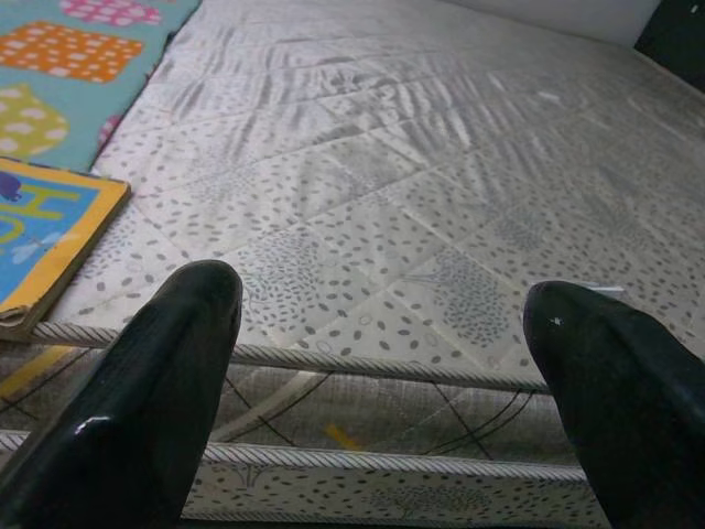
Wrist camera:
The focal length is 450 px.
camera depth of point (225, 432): 29 cm
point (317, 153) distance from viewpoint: 48 cm
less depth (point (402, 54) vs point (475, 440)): Point (475, 440)
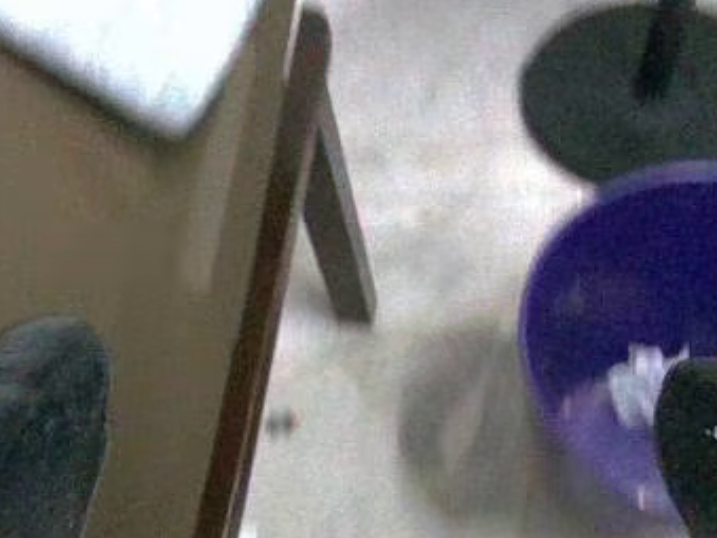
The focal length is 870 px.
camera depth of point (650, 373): 82 cm
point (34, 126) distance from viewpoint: 26 cm
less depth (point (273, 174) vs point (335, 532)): Point (273, 174)
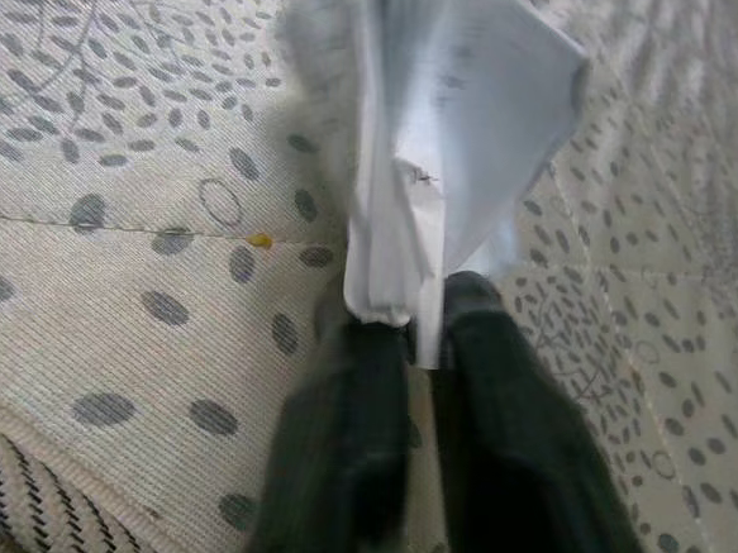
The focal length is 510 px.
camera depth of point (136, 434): 8 cm
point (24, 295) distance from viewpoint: 8 cm
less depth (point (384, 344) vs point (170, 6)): Point (384, 344)
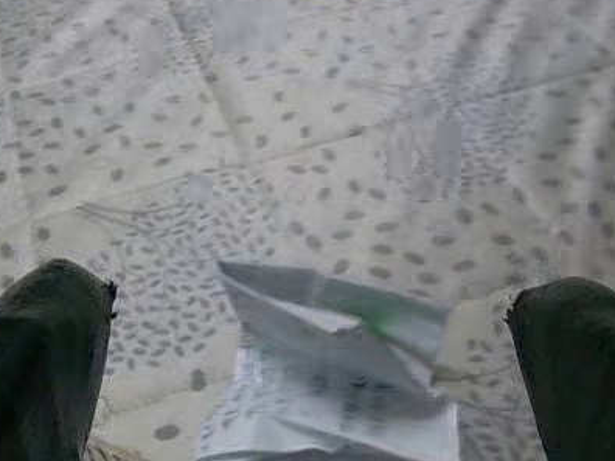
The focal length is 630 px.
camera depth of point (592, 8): 37 cm
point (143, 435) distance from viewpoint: 21 cm
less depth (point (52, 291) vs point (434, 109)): Point (52, 291)
